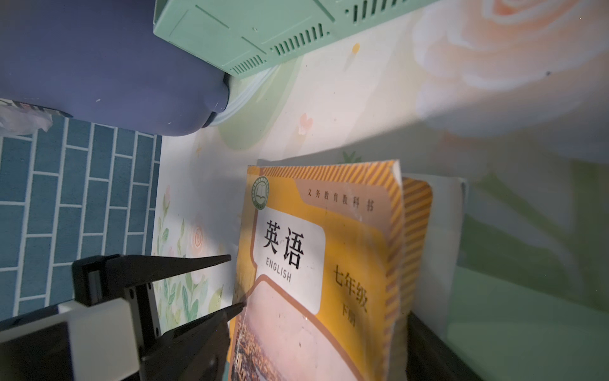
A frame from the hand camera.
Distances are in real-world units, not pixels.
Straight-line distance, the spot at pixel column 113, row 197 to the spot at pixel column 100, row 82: 44.5 cm.
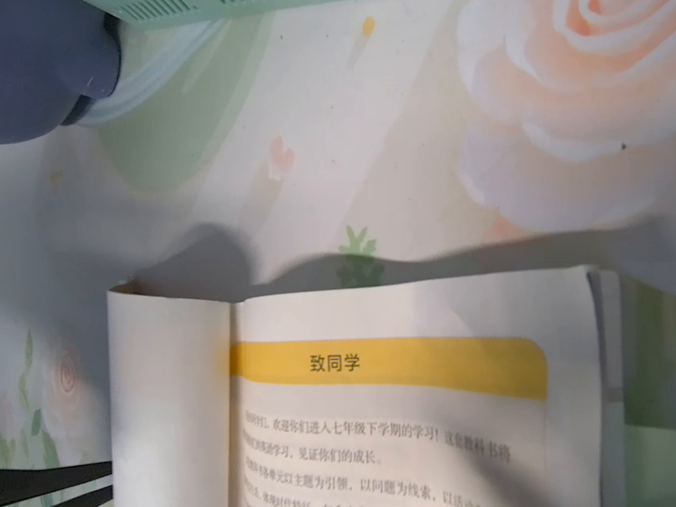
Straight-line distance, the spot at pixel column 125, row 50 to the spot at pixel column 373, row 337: 24.3 cm.
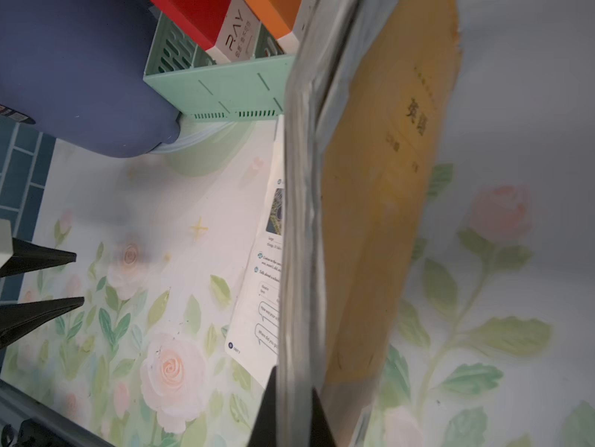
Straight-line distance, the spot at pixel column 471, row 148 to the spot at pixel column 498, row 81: 6.4 cm.
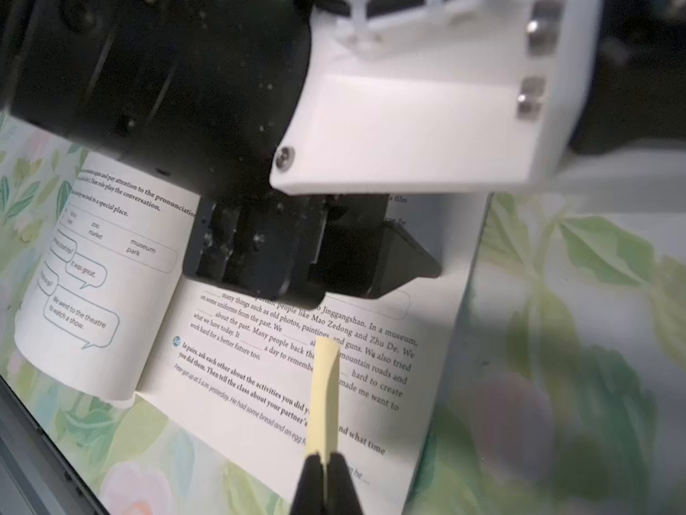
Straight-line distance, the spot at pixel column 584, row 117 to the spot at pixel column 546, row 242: 11.5 cm.
